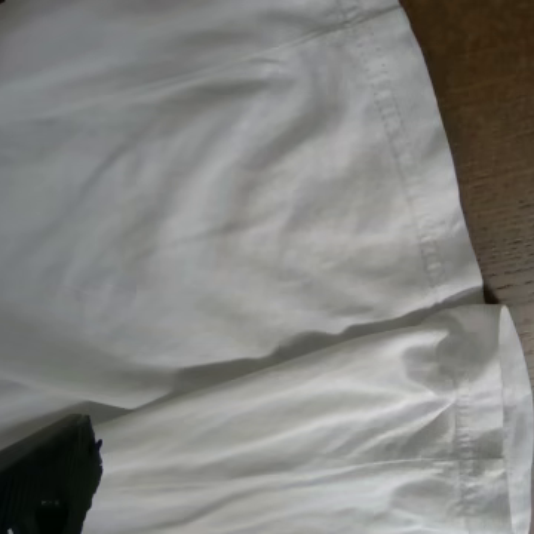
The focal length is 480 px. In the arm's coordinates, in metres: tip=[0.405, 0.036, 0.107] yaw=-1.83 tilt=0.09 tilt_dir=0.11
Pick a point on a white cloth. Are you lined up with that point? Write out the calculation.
White cloth: at (156, 212)
Spot straight below the gripper: (333, 256)
Gap right in the picture ≈ -0.074 m
Gap up in the picture ≈ 0.018 m
Picture right, in the arm's axes = (cos(yaw), sin(yaw)) = (cos(-1.83), sin(-1.83)) = (-0.256, -0.967)
Picture up, in the arm's axes = (-sin(yaw), cos(yaw)) = (0.967, -0.256)
Move = gap right · picture right + gap up · picture up = -0.074 · (-0.256, -0.967) + 0.018 · (0.967, -0.256) = (0.036, 0.067) m
Target = tip + move = (0.405, 0.036) + (0.036, 0.067) = (0.441, 0.103) m
Distance to move = √(0.036² + 0.067²) = 0.076 m
Lined up (within 0.02 m)? 0.076 ≥ 0.02, so no
